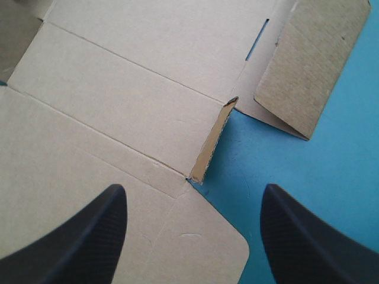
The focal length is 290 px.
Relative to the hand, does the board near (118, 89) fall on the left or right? left
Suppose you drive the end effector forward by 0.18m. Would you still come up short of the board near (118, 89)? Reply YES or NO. YES.
